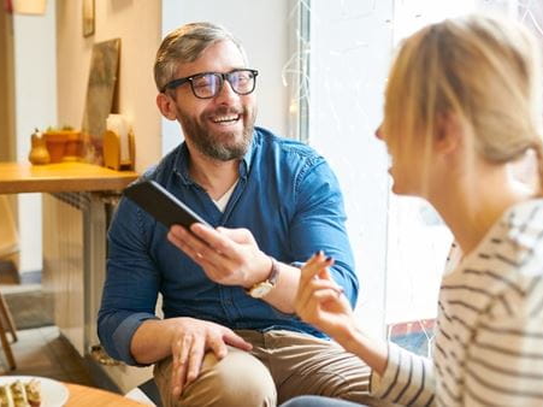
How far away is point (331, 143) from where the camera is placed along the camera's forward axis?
6.64ft

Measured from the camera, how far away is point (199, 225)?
107cm

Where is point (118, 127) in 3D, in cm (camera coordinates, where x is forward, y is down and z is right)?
(223, -25, -50)

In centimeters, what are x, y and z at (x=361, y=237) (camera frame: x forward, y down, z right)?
(194, 10, 26)

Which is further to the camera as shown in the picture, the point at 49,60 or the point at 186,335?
the point at 49,60

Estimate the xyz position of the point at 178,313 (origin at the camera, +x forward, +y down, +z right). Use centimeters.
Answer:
(153, 25, -21)

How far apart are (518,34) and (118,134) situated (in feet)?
5.50

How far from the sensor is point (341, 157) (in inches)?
79.1

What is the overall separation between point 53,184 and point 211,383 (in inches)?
44.8

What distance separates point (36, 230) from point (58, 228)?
1.48 metres

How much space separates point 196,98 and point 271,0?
2.15 feet

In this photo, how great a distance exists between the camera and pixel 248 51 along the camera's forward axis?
79.0 inches

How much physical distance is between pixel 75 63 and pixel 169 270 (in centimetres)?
174

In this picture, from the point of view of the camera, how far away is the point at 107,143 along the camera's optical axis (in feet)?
7.53

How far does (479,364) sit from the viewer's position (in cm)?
70

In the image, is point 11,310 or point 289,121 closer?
point 289,121

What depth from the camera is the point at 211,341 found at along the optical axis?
1.24 meters

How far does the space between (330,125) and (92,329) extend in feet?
3.93

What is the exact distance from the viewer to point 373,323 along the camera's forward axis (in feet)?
6.28

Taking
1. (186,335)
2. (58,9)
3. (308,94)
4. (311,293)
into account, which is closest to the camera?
(311,293)

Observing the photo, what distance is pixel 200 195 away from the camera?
1.50 meters

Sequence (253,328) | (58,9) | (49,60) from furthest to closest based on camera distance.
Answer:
1. (49,60)
2. (58,9)
3. (253,328)

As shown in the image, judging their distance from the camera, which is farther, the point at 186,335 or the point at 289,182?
the point at 289,182
